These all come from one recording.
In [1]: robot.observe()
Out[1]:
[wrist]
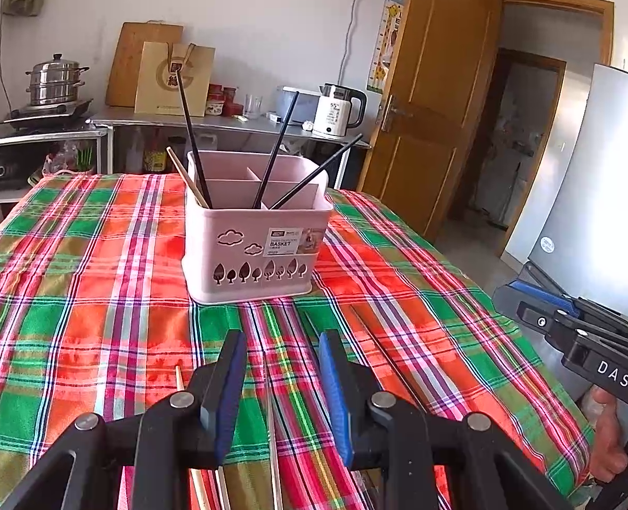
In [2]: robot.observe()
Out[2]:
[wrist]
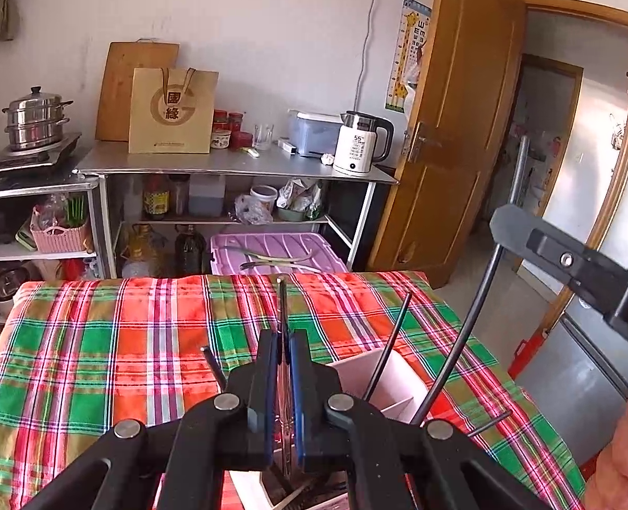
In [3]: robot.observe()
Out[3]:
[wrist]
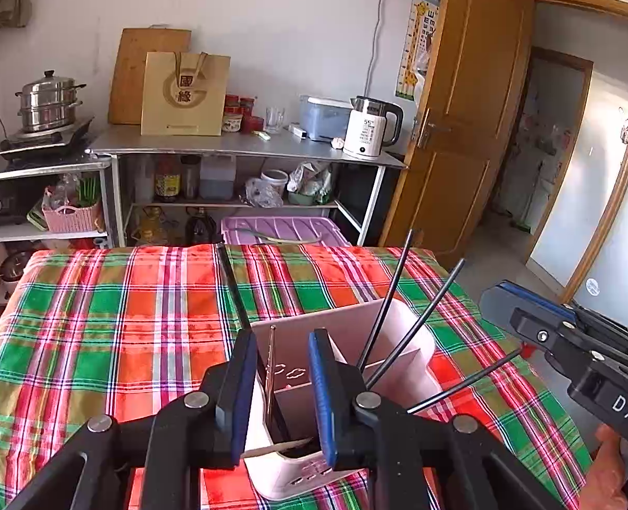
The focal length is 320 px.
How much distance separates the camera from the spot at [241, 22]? 1108 mm
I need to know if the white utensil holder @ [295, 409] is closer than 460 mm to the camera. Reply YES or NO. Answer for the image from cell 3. YES
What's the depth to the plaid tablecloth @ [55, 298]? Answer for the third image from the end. 253 mm
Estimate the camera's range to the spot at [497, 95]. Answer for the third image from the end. 2680 mm
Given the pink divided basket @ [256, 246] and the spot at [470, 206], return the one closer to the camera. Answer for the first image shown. the pink divided basket @ [256, 246]
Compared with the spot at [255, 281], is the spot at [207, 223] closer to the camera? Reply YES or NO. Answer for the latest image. NO
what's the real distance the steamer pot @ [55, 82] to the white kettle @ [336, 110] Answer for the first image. 1201 mm
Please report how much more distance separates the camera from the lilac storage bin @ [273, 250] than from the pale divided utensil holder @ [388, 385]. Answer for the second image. 1098 mm
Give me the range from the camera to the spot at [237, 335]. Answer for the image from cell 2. 426 mm
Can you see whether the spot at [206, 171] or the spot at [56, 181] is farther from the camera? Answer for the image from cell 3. the spot at [206, 171]
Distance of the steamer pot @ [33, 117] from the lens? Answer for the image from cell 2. 701 mm
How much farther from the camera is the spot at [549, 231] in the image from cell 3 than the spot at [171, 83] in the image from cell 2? 1383 mm
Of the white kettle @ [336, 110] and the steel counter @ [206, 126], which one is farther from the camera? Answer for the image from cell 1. the white kettle
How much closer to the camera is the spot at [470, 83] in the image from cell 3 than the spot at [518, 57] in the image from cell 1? 1075 mm
